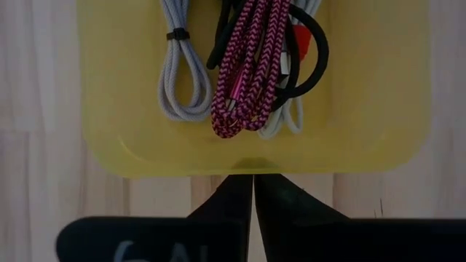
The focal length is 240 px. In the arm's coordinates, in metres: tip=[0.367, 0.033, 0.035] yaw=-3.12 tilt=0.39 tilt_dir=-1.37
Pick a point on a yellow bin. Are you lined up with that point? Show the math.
Yellow bin: pixel (368, 102)
Going straight down, the gripper lands at: (256, 165)
Gap right in the image ≈ 0.073 m
Gap up in the image ≈ 0.040 m
Image right, in the arm's axes = (cos(yaw), sin(yaw)) = (cos(-3.12), sin(-3.12)) = (-1.000, -0.022)
Image up, in the arm's axes = (-sin(yaw), cos(yaw)) = (0.022, -1.000)
Move = gap right × image right + gap up × image up = 0.073 × (-1.000, -0.022) + 0.040 × (0.022, -1.000) = (-0.072, -0.042) m
New position = tip + move = (0.367, 0.033) + (-0.072, -0.042) = (0.295, -0.009) m
Length of the move = √((-0.072)² + (-0.042)²) = 0.083 m
Lined up (within 0.02 m)? 0.083 ≥ 0.02, so no
